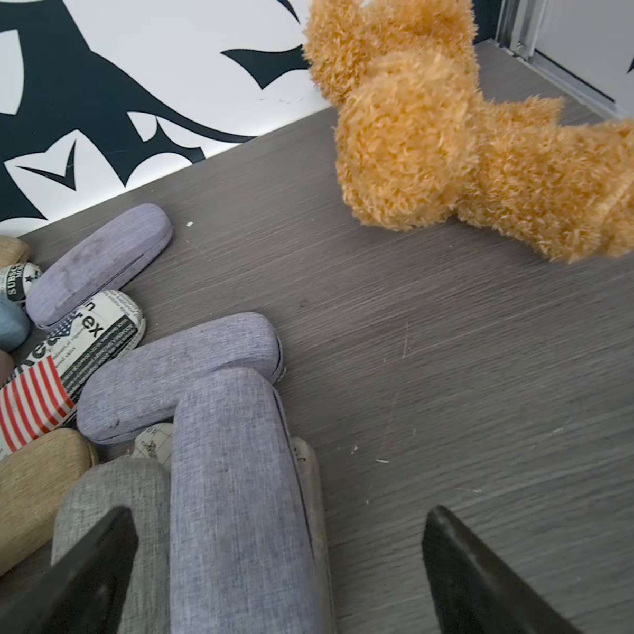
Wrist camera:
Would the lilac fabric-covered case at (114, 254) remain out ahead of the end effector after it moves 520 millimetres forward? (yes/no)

no

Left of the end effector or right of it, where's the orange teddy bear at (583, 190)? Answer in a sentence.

In this image, the orange teddy bear at (583, 190) sits on the gripper's right.

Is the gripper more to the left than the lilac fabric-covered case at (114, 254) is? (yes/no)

no

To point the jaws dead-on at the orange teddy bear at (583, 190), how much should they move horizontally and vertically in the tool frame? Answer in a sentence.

To line the gripper up with the orange teddy bear at (583, 190) in its own frame, it should move 15.8 centimetres to the right and 6.1 centimetres up.

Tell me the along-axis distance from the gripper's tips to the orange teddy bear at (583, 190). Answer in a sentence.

The forward offset of the orange teddy bear at (583, 190) from the gripper's fingertips along the gripper's pointing direction is 13.7 centimetres.

